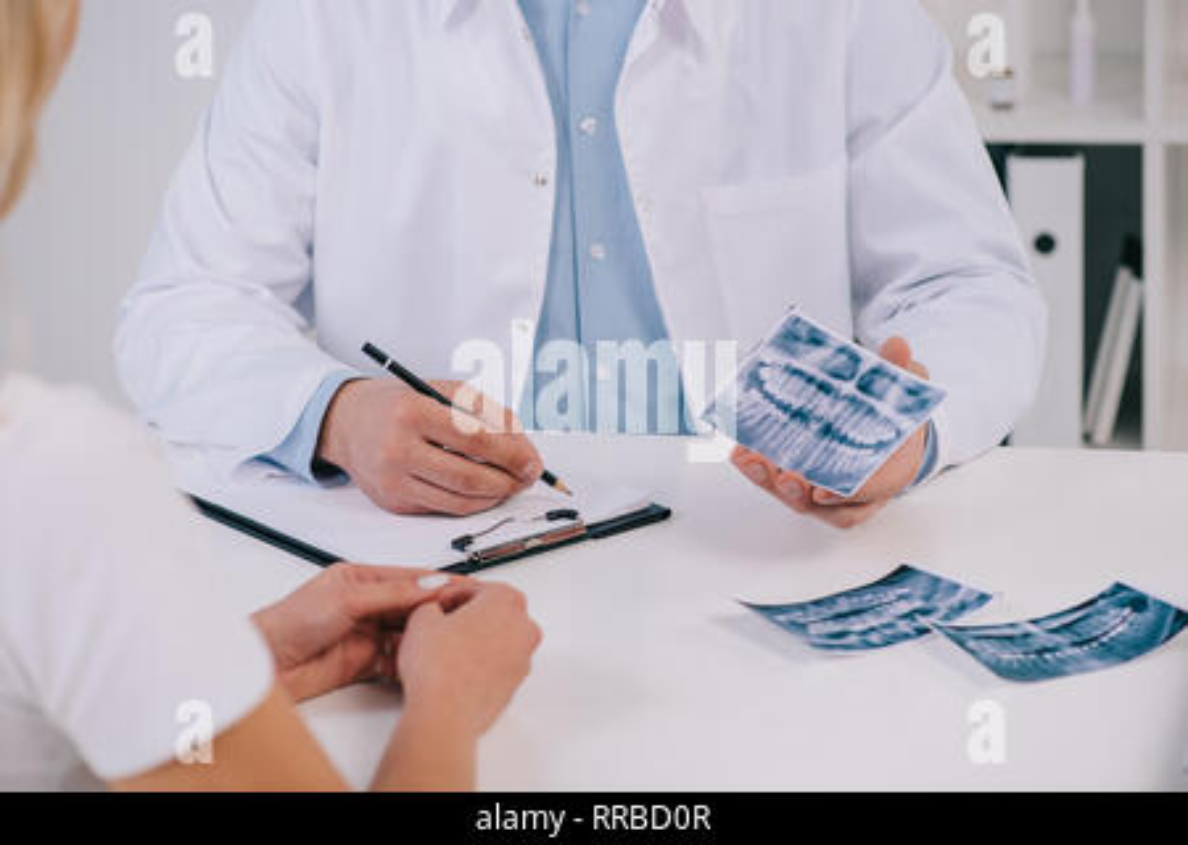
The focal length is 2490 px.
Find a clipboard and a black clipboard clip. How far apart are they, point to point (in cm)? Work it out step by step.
Clipboard: at (463, 563), depth ≈ 157.1 cm
Black clipboard clip: at (510, 521), depth ≈ 163.0 cm
Gap across the image ≈ 3.7 cm
Depth gap = 163.0 - 157.1 = 5.9 cm
Total distance = √(gap across the image² + depth gap²) = √(3.7² + 5.9²) = 7.0 cm
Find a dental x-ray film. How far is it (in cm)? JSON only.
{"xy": [875, 611], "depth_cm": 150.4}
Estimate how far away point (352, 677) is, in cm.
141.8
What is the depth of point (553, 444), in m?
1.81
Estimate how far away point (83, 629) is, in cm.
117.7
